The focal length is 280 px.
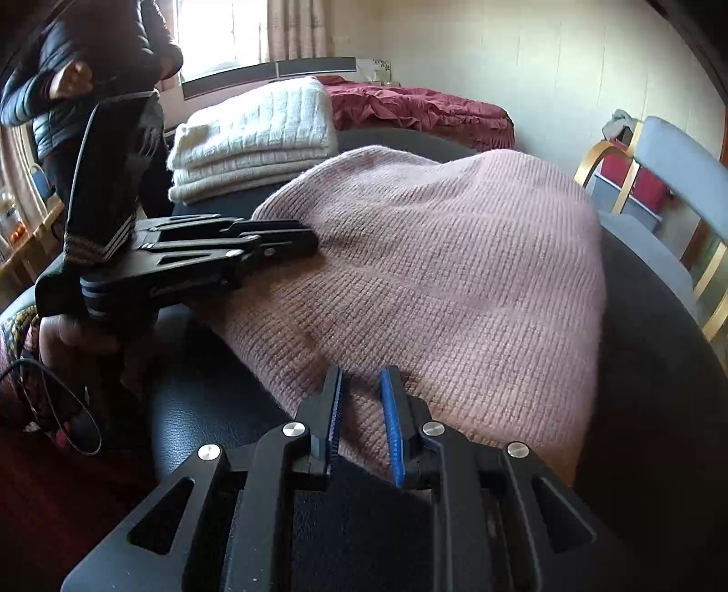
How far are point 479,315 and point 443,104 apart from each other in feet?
5.315

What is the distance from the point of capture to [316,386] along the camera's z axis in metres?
0.113

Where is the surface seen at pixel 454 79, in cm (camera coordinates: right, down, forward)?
(97.9, -232.6, 208.9)

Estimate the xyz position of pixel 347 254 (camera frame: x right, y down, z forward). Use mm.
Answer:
(-7, -29, 159)

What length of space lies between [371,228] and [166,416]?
17.2cm

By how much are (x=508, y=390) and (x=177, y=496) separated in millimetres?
114

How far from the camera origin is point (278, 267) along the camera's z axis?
15.4cm

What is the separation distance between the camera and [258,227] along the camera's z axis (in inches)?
6.00

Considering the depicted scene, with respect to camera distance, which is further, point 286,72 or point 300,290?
point 286,72

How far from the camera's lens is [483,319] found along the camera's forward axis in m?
0.117

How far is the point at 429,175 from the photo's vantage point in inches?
7.52

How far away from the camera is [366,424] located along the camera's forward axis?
10.2 cm

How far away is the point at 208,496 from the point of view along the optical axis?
0.148 feet

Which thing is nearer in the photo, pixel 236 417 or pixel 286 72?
pixel 236 417

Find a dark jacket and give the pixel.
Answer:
[91, 59]

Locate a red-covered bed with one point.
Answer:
(419, 109)

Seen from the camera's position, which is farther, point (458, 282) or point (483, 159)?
point (483, 159)

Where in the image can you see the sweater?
[455, 255]

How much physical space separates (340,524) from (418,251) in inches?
5.67

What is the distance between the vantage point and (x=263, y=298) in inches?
5.52
